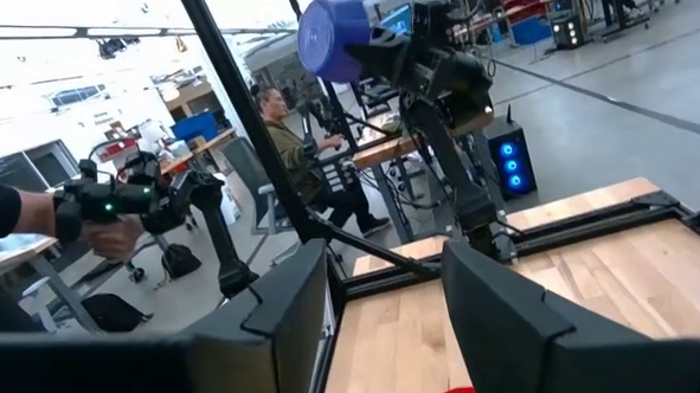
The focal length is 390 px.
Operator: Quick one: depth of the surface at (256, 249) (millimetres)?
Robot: 3773 mm
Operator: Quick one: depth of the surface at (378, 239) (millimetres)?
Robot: 2820 mm
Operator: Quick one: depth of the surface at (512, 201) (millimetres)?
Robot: 2718 mm
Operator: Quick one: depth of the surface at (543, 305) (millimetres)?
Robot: 67 mm
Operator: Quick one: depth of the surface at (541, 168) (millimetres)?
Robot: 3026 mm
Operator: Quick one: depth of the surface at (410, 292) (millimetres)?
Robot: 866 mm
